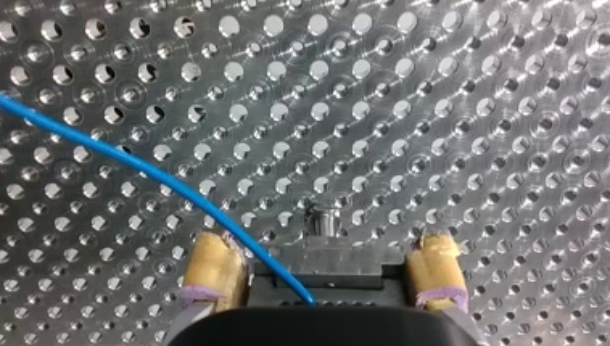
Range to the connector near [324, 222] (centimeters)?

24.8 centimeters

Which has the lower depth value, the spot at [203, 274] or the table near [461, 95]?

the spot at [203, 274]

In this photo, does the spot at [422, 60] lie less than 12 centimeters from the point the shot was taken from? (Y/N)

N

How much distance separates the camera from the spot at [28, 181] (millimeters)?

254 millimeters

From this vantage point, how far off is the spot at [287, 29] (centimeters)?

22.0 centimeters

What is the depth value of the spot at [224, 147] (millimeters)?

244 millimeters

